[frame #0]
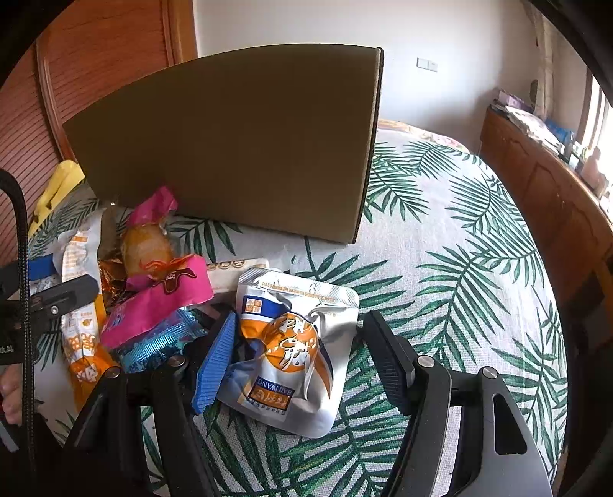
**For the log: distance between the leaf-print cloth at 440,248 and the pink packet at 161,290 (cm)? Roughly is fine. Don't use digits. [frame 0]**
eighteen centimetres

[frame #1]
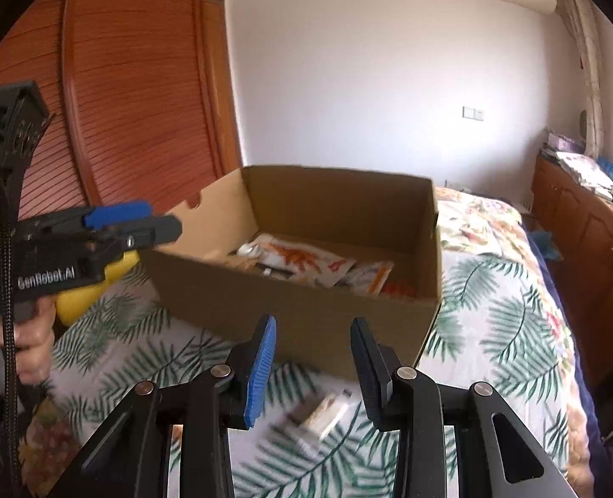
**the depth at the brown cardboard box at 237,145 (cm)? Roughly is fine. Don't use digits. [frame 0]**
twelve centimetres

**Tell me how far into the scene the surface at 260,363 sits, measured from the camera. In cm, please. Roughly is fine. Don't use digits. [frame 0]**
ten centimetres

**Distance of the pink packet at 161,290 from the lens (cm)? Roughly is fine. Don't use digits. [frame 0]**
ten centimetres

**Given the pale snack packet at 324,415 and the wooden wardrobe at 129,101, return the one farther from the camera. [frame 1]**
the wooden wardrobe

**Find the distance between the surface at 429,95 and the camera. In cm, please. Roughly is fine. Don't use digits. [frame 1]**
one hundred forty-eight centimetres

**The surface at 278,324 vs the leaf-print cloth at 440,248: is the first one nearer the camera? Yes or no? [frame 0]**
yes

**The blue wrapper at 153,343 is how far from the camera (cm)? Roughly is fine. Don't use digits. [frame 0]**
ten centimetres

